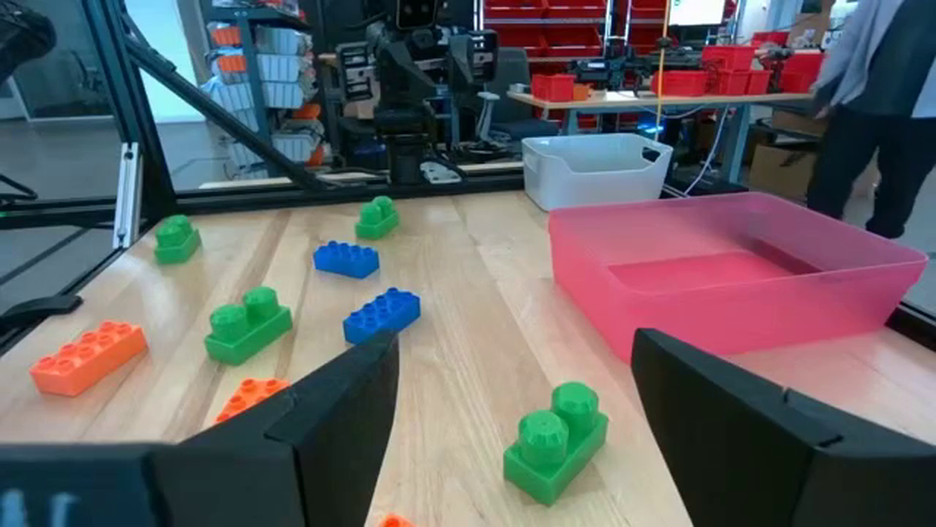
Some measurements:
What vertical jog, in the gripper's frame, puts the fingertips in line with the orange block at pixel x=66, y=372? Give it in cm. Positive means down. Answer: +12.2
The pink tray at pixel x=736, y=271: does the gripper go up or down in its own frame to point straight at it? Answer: down
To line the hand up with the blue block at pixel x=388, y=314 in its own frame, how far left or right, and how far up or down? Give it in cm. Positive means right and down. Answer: [-7.5, +11.2]
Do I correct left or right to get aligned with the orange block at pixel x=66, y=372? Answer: left
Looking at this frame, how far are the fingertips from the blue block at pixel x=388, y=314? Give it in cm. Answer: 27.9
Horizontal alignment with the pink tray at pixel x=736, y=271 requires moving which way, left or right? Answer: right
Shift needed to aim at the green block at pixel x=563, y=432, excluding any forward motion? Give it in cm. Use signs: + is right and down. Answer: [+3.7, +10.7]
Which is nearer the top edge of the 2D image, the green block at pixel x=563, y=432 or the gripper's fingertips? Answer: the gripper's fingertips
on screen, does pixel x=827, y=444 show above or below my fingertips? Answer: below
